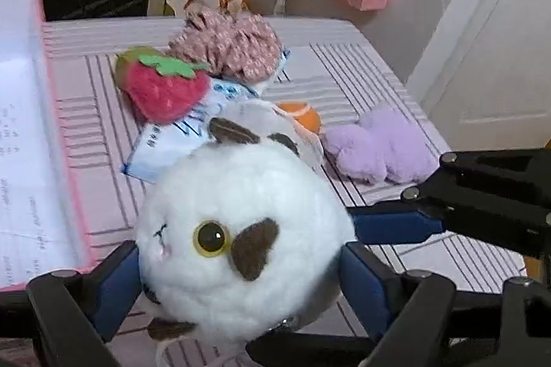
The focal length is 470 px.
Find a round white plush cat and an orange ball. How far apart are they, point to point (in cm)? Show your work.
Round white plush cat: pixel (243, 241), depth ≈ 13.2 cm
Orange ball: pixel (300, 115), depth ≈ 38.4 cm
Offset across the image ≈ 7.0 cm
Depth offset = 38.4 - 13.2 = 25.2 cm
Total distance = sqrt(offset across the image^2 + depth offset^2) = sqrt(7.0^2 + 25.2^2) = 26.2 cm
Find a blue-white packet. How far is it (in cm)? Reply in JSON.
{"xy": [171, 137], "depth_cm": 37.0}
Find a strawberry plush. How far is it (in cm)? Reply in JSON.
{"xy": [165, 87], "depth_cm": 36.0}
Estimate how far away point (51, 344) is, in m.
0.071
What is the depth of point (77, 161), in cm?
35.0
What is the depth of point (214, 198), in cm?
13.8
